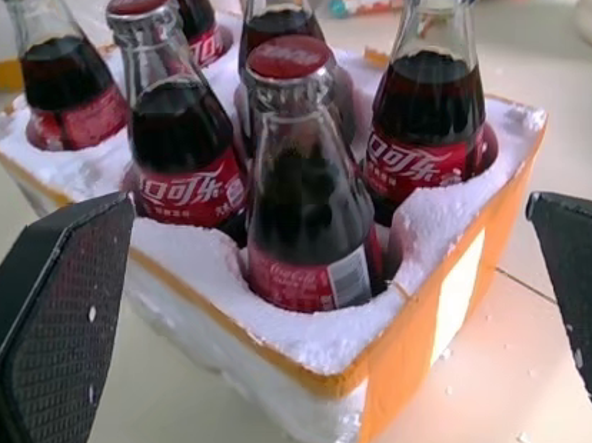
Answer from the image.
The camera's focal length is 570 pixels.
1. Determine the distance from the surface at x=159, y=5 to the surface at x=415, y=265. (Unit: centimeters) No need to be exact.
That's roughly 13 centimeters.
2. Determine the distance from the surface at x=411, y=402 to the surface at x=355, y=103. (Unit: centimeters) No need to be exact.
That's roughly 14 centimeters.
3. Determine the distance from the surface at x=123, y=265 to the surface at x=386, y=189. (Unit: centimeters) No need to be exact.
That's roughly 15 centimeters.
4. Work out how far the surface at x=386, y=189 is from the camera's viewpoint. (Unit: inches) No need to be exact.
The depth is 9 inches.
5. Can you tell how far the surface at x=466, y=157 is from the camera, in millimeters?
Maybe 221 millimeters.
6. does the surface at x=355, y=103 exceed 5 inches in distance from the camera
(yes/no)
yes
